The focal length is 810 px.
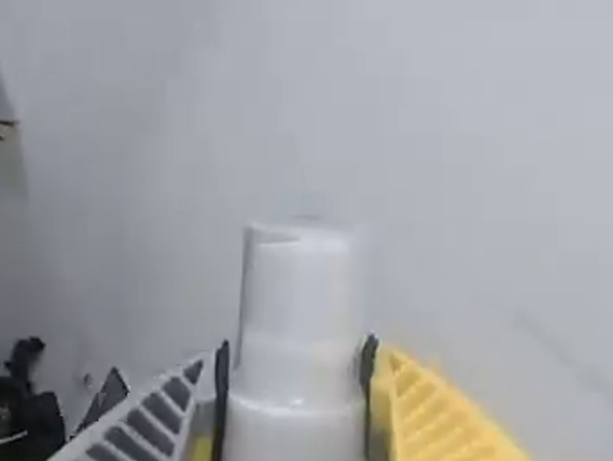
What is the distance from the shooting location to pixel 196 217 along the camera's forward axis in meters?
1.586

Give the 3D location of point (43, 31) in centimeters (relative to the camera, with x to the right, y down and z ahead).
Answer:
(-68.4, -51.9, 216.8)

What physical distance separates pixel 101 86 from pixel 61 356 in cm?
66.5

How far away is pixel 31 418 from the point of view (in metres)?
2.046

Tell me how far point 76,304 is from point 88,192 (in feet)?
0.894

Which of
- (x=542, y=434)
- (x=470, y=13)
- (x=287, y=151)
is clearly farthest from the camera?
(x=287, y=151)

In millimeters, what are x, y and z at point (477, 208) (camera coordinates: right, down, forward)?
(216, -27, 1021)

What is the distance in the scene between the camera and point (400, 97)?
117.8 cm

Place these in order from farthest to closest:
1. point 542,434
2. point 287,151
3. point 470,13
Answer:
point 287,151
point 470,13
point 542,434

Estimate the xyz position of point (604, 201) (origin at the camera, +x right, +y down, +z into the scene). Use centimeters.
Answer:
(32.4, -3.1, 87.4)

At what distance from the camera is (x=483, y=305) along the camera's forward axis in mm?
982

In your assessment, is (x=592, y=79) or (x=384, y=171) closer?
(x=592, y=79)

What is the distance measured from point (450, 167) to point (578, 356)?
0.320 metres

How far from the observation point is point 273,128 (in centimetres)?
142.2

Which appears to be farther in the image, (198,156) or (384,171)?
(198,156)

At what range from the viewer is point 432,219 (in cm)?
108.2

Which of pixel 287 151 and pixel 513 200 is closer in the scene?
pixel 513 200

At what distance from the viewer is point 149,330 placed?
5.462 feet

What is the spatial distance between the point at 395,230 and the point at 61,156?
1.174 meters

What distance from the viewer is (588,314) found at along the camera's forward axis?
86.1 cm

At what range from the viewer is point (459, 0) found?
110.9 cm

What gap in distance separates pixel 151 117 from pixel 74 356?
61.8 cm

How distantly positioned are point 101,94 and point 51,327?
638 millimetres
